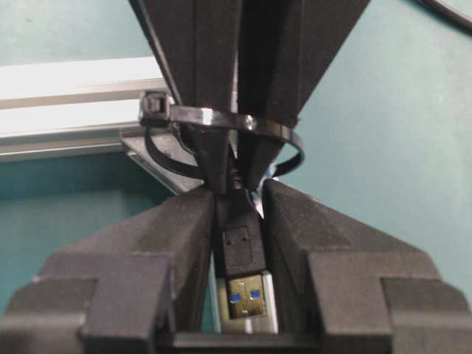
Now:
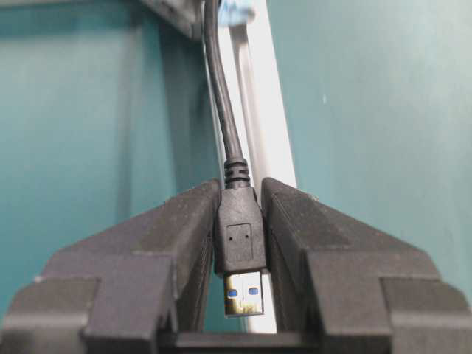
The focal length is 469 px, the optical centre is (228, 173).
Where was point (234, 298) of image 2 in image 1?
moved
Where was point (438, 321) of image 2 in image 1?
on the gripper
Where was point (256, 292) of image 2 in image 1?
moved
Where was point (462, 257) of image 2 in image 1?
out of view
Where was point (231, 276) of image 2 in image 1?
moved
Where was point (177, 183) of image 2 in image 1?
out of view
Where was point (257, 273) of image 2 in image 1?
moved
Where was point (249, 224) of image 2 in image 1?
moved
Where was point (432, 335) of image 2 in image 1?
on the gripper
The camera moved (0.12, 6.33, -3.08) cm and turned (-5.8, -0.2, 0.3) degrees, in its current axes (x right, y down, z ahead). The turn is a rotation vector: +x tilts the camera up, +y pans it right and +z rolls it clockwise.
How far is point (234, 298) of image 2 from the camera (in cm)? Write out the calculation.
Same point in image 1: it moved, so can't triangulate
Depth ≈ 12.6 cm
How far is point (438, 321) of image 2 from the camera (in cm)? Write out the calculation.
Same point in image 1: it moves with the camera, so can't triangulate
Depth ≈ 6.8 cm
